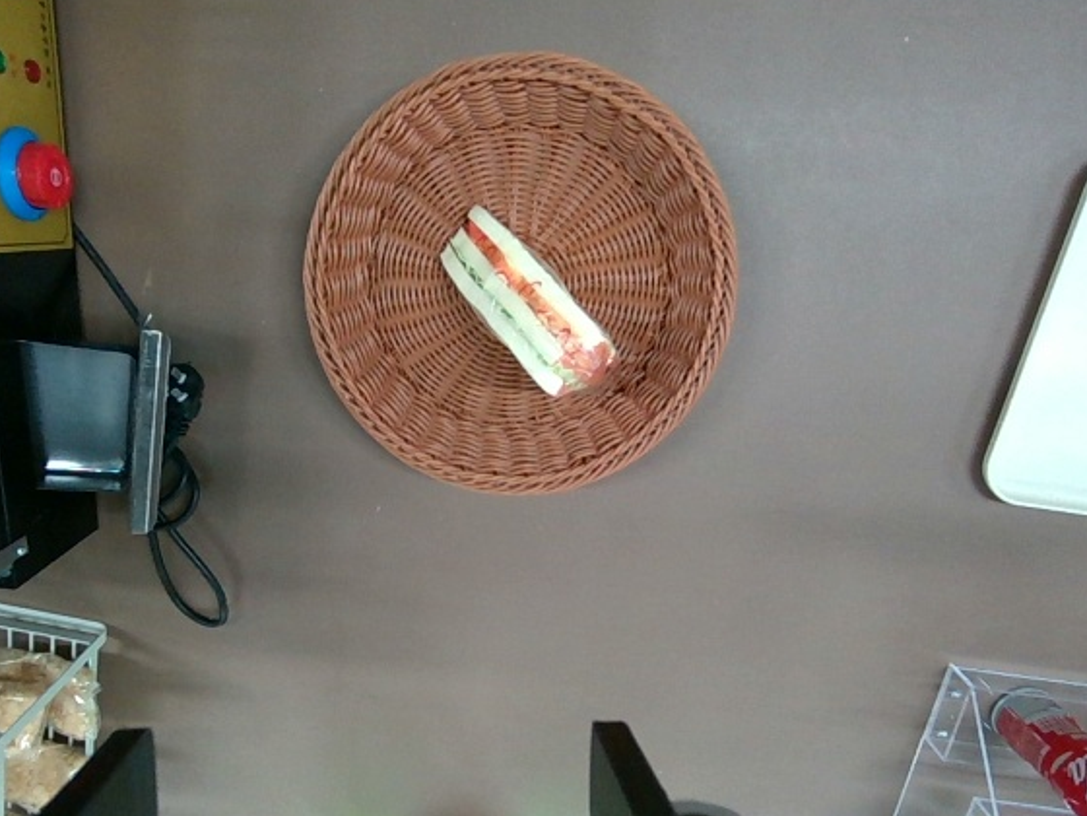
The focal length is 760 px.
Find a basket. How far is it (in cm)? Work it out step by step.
Location: (544, 138)
Edge pixels: (520, 55), (520, 492)
Size in the image = 492 - 55 = 437 px
True size ~ 29.1 cm
Distance from the camera = focal length * true size / size in the image = 760 * 29.1 / 437 = 50.6 cm
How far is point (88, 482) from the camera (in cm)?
56.5
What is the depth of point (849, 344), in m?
0.569
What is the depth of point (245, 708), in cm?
69.4
